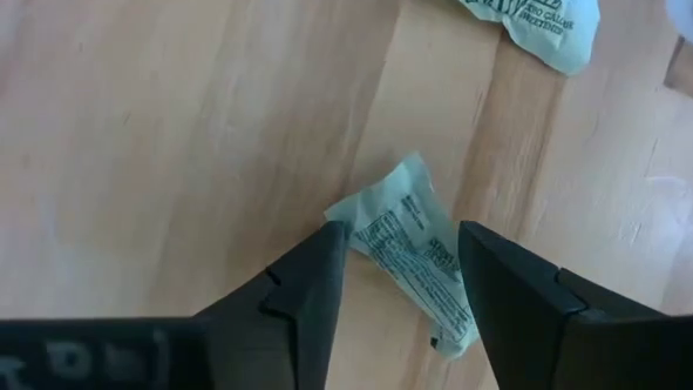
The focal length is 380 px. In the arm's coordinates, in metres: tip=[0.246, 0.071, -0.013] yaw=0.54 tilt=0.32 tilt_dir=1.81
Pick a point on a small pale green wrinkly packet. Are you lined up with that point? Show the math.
Small pale green wrinkly packet: at (405, 235)
Going straight down, the gripper lands at: (410, 241)
Gap right in the picture: about -0.001 m
Gap up in the picture: about 0.002 m
Picture right, in the arm's axes = (cos(yaw), sin(yaw)) = (cos(0.54), sin(0.54)) = (0.858, 0.514)
Picture up, in the arm's axes = (-sin(yaw), cos(yaw)) = (-0.514, 0.858)
Move = gap right * picture right + gap up * picture up = -0.001 * (0.858, 0.514) + 0.002 * (-0.514, 0.858) = (-0.002, 0.001) m
Target = tip + move = (0.246, 0.071) + (-0.002, 0.001) = (0.244, 0.072) m
Length of the move = sqrt((-0.002)^2 + 0.001^2) = 0.002 m
Lined up (within 0.02 m)? 0.002 < 0.02, so yes
